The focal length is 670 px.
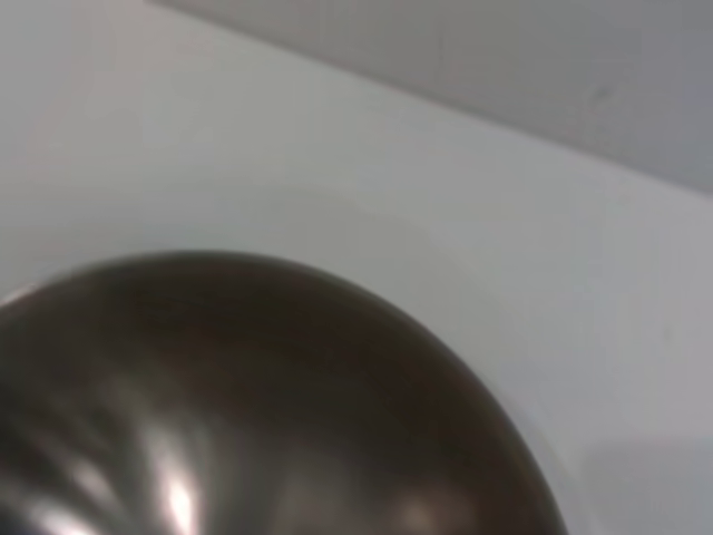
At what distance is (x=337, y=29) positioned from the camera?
14.25 inches

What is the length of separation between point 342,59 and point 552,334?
0.19 m

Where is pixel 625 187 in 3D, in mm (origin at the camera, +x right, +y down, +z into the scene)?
(143, -44, 371)

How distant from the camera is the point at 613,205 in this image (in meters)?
0.36

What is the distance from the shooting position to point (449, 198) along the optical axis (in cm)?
34.6

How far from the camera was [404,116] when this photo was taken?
1.209 feet

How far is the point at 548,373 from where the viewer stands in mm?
308

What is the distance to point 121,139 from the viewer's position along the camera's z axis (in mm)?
346

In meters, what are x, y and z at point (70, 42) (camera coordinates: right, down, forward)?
(-0.157, -0.121, 0.366)

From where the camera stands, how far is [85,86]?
0.36 meters

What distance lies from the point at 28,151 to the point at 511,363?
0.844 ft

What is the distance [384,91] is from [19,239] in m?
0.20

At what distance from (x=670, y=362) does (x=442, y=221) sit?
0.13 meters

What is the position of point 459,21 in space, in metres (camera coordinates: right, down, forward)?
(0.048, -0.124, 0.339)

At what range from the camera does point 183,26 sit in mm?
383

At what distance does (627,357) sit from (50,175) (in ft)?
0.95

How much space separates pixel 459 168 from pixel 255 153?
4.20 inches

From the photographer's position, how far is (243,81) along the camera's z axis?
369 mm
